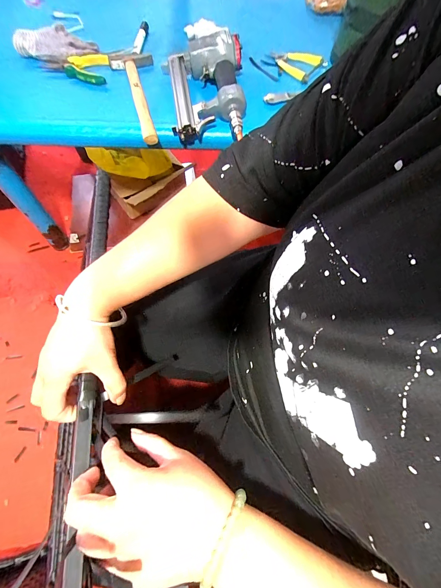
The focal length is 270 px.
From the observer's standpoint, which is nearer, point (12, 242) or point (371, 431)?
point (371, 431)

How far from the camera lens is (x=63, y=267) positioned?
97.2 cm

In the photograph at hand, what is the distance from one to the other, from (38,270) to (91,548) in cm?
97.9

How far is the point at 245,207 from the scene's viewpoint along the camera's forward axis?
27.9 cm

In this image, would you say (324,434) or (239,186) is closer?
(324,434)

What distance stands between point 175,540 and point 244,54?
2.850 ft

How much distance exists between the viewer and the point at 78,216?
1.051 m

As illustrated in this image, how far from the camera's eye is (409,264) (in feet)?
0.555

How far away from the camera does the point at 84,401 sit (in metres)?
0.270

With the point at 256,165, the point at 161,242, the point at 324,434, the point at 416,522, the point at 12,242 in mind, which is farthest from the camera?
the point at 12,242

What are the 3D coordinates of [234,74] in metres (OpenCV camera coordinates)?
(0.032, -0.487, 0.591)

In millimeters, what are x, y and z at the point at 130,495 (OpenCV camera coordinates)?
(-67, 152, 200)

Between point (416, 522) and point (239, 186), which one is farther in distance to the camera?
point (239, 186)

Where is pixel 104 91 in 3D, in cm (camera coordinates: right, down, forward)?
(-25.0, -43.7, 57.5)

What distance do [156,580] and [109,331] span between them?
19.6 centimetres

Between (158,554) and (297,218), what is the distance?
11.04 inches

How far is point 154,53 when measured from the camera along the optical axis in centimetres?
65.6

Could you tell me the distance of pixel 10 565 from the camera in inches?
23.53

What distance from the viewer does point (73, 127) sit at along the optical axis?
0.530 meters

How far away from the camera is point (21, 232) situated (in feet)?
3.366

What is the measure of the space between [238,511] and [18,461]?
812 mm

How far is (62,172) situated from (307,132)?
49.72 inches

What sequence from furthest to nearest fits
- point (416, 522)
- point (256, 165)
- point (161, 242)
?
1. point (161, 242)
2. point (256, 165)
3. point (416, 522)
